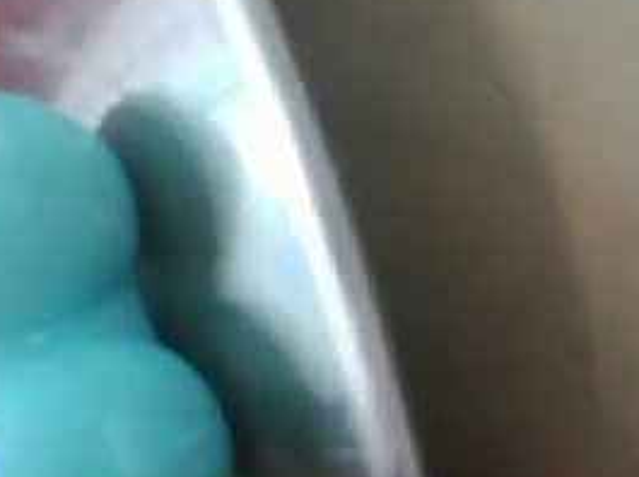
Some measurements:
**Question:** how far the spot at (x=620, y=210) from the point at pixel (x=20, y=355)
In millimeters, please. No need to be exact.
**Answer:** 56 millimeters

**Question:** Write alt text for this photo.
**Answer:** Blurry close-up of a rounded teal object beside a shiny surface with a bright edge, with a brown area to the right.

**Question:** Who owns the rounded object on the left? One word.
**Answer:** Unknown

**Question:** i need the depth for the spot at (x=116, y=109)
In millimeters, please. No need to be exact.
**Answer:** 127 millimeters

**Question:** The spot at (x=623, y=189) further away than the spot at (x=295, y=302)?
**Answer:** nope

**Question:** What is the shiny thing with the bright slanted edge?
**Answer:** It's too blurry to be sure, but it looks like a smooth, reflective silvery surface, possibly metal.

